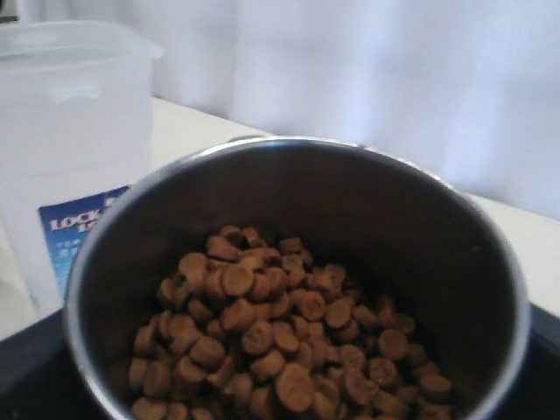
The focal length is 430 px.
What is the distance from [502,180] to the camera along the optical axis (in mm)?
423

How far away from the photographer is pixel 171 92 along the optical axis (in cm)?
61.7

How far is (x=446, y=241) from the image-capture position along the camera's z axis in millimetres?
106

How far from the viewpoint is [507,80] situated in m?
0.382

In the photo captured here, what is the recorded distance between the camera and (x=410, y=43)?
1.355 ft

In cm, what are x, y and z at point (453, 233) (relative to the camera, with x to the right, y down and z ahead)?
(4.2, 1.0, 10.4)

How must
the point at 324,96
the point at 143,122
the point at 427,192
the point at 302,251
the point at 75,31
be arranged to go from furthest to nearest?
the point at 324,96 → the point at 75,31 → the point at 143,122 → the point at 302,251 → the point at 427,192

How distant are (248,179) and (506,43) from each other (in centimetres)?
34.2

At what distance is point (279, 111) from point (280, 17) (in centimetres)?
10.9

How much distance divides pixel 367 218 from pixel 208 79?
0.487m

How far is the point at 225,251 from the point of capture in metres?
0.119

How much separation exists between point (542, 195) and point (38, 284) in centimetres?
41.6

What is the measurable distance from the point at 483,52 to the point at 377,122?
4.80 inches

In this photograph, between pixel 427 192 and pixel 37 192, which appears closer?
pixel 427 192

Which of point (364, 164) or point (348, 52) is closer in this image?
point (364, 164)

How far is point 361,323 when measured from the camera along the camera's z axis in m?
0.082

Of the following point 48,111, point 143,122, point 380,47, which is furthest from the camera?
point 380,47

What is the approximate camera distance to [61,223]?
188 mm

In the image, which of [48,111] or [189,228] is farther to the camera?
[48,111]

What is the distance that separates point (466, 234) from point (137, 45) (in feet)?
0.516

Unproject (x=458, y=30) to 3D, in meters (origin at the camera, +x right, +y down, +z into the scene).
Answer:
(0.159, -0.144, 0.385)

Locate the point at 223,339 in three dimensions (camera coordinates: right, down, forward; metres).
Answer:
(-0.010, 0.026, 0.075)

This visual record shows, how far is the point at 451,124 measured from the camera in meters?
0.425
